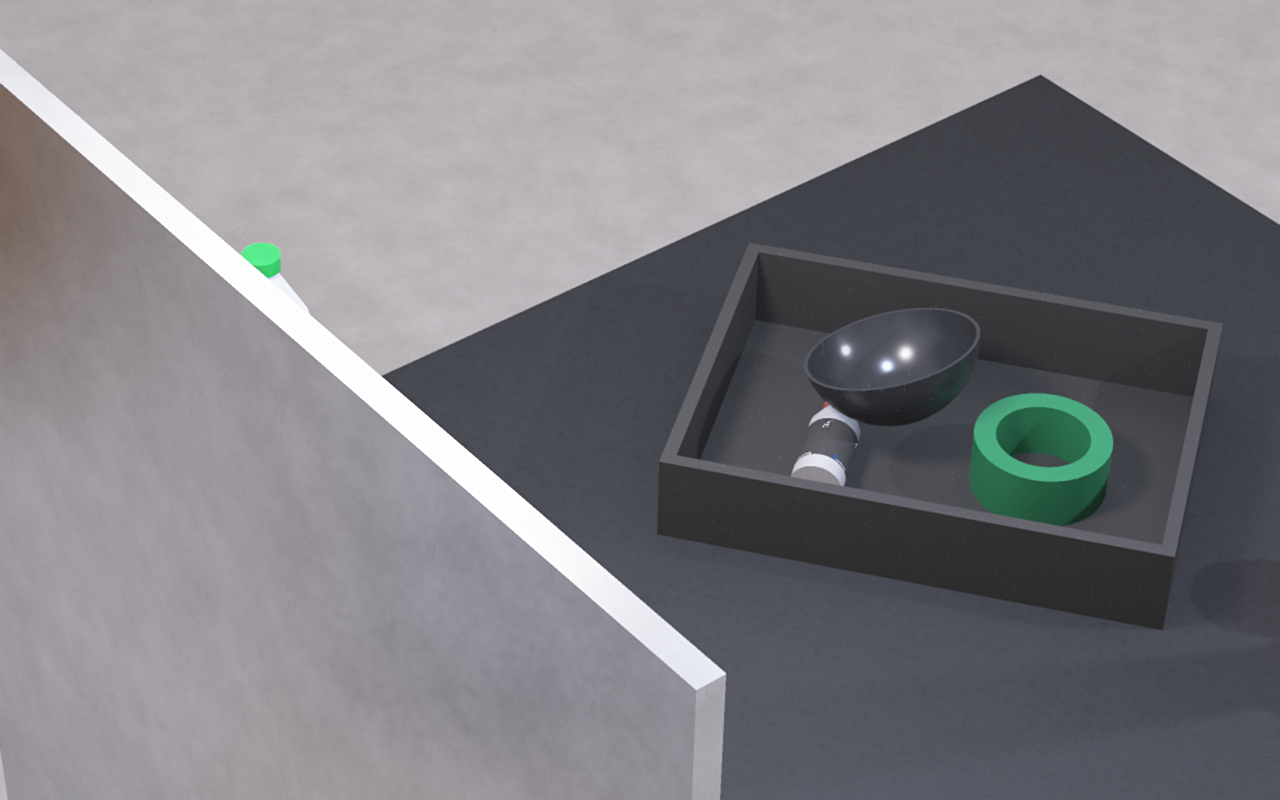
How much distance separates the camera from the bottle at [828, 448]?
Answer: 256cm
How much distance separates the camera from the bowl at [895, 365]?
Answer: 264cm
How much distance separates the camera from the surface at [1055, 353]?
Answer: 270cm
How much distance separates the camera from the surface at [1076, 433]?
Answer: 259cm
How much distance separates the camera from the surface at [1057, 55]?
Answer: 471cm
How much distance separates the camera from the surface at [1041, 471]?
Answer: 253cm
How far is the surface at [167, 652] from me, looking through this camera?
Answer: 226cm
